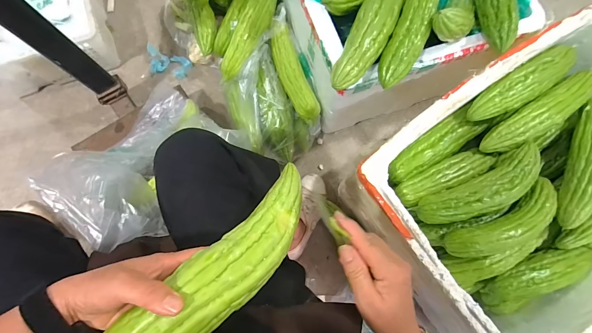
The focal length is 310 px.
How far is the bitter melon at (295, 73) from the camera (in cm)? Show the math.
Opposite edges: (273, 26), (313, 124)
Real size ≈ 25.7 cm
Apparent size = √((313 − 273)² + (124 − 26)²) = 106 px
Distance from the camera = focal length × real size / apparent size = 310 × 25.7 / 106 = 75.2 cm
